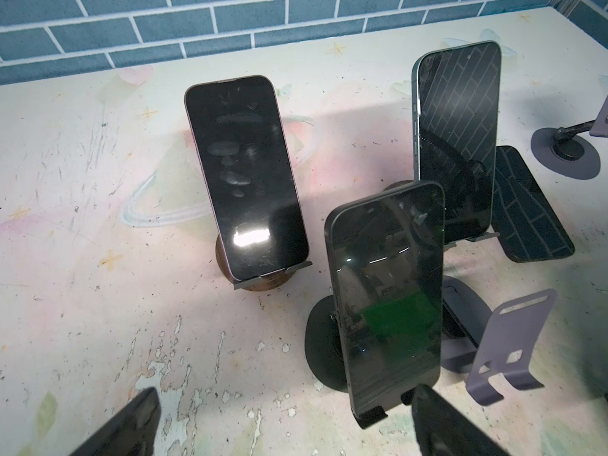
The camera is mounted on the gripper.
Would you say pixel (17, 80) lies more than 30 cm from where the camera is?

yes

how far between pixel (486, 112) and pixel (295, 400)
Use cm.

28 cm

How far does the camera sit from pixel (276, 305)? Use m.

0.25 m

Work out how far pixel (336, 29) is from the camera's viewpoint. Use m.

0.52 m

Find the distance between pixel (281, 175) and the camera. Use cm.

22 cm

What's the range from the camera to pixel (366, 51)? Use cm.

48 cm

